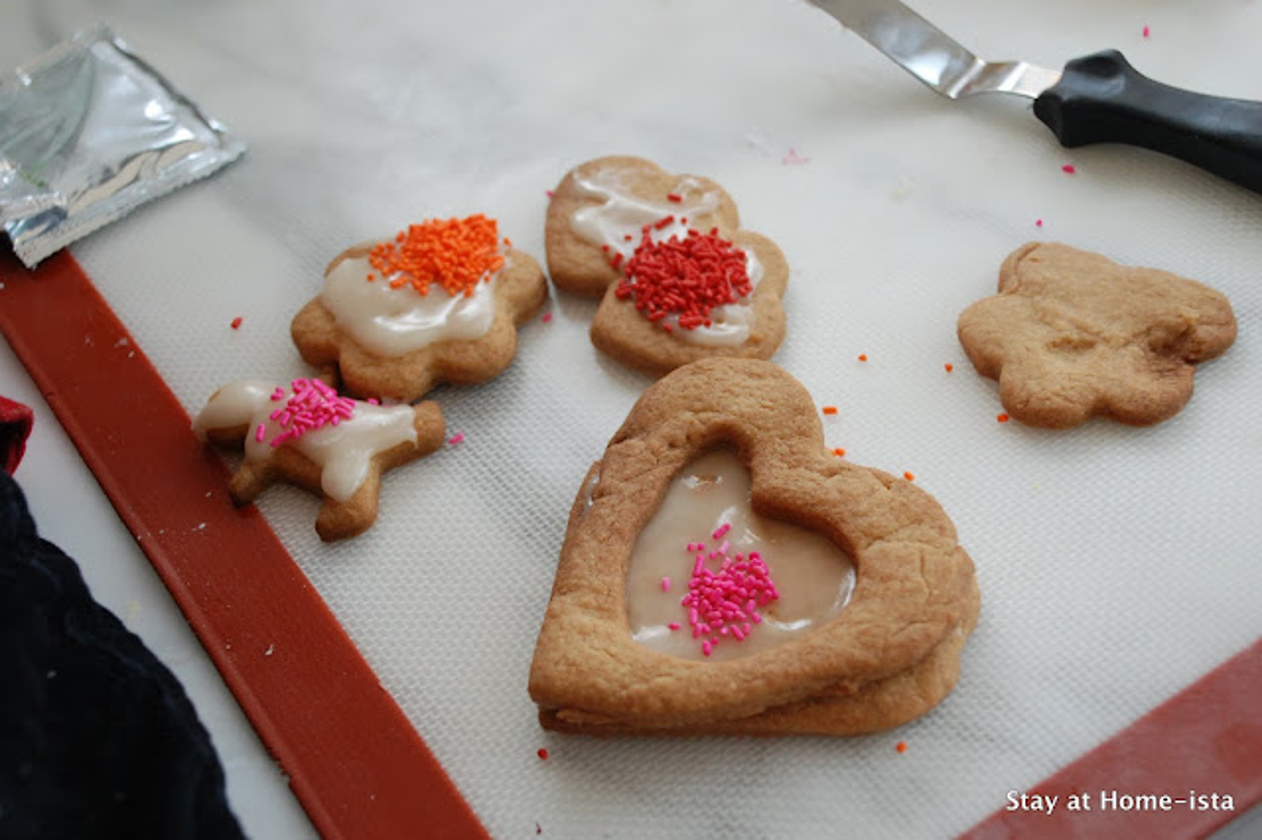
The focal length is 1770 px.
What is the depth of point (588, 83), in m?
0.469
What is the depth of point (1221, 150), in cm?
40.8
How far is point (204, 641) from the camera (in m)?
0.361
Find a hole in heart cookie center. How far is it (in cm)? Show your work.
Pixel: (728, 570)
Opposite edges: (631, 551), (850, 592)
Size in pixels = sqrt((850 - 631)^2 + (592 - 551)^2) = 223 px
Actual size ≈ 4.4 cm
Distance = focal length * actual size / size in pixels = 1770 * 4.4 / 223 = 34.9 cm
